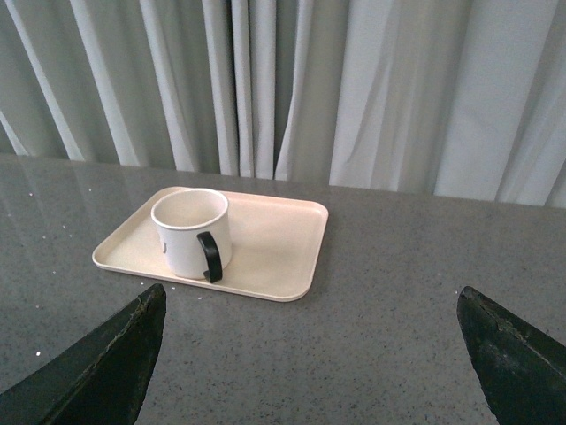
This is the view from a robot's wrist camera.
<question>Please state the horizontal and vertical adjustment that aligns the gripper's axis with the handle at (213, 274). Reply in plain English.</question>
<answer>The sideways and vertical offset from the gripper's axis to the handle at (213, 274) is 8.9 cm left and 19.3 cm down.</answer>
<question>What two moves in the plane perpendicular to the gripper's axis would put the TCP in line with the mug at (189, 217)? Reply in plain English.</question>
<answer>The alignment correction needed for the mug at (189, 217) in the end effector's frame is 13.7 cm left and 17.3 cm down.</answer>
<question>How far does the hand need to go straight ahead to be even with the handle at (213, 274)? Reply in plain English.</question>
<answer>The axial distance from the jaws to the handle at (213, 274) is 24.3 cm.</answer>
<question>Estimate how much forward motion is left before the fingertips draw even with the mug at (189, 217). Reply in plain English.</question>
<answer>Along the tool axis, the mug at (189, 217) sits beyond the tool tip by 34.1 cm.</answer>
